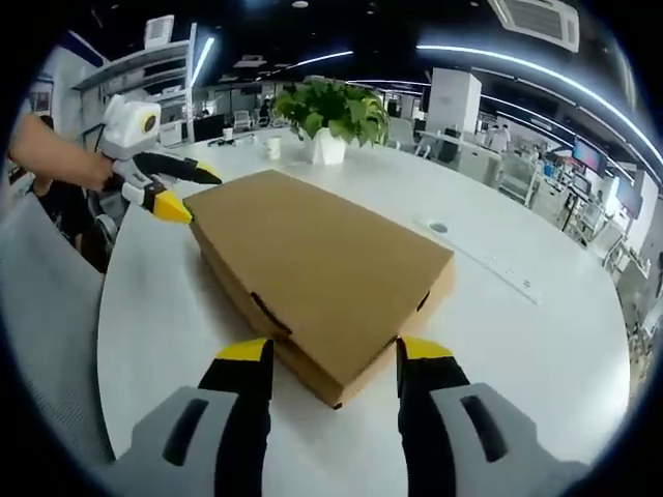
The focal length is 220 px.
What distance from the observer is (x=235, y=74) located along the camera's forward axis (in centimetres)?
452.3

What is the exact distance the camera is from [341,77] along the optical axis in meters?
5.041

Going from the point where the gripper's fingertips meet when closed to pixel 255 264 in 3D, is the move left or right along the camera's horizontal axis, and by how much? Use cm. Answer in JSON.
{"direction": "left", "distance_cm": 6.6}

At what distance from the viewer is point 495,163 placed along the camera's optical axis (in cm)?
223.0

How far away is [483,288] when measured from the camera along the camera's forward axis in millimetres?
264

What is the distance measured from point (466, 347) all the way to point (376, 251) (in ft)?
0.532

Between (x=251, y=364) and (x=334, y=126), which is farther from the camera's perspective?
(x=334, y=126)

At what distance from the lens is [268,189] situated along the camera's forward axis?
254 millimetres

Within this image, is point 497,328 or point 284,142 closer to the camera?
point 497,328

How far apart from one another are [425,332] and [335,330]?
152mm

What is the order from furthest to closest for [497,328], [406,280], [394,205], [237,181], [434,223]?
[394,205] > [434,223] > [237,181] > [497,328] > [406,280]

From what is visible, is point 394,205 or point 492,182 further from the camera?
point 492,182

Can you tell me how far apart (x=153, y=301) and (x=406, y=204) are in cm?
51.2

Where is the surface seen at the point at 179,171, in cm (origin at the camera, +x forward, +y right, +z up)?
(24.1, -21.5, 10.4)

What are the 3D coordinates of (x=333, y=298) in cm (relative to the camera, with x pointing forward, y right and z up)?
(12.6, 0.1, -3.2)

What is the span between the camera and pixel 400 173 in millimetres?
680

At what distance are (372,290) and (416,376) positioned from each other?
2.60 inches

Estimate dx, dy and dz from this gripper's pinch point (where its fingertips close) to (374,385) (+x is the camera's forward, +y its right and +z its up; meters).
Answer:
(0.036, 0.027, -0.070)

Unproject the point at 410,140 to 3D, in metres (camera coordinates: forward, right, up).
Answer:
(2.785, 1.150, 1.536)

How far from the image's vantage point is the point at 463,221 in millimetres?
435

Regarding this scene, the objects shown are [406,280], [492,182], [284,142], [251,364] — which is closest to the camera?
[251,364]

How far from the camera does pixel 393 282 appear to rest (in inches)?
5.41

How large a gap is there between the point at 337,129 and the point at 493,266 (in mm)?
516

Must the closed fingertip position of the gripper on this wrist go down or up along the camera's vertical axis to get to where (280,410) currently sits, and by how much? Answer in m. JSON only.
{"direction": "down", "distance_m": 0.083}

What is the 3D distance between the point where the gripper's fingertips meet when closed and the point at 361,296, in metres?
0.025

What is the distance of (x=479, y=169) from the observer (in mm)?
2287

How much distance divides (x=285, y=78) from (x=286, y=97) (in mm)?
6735
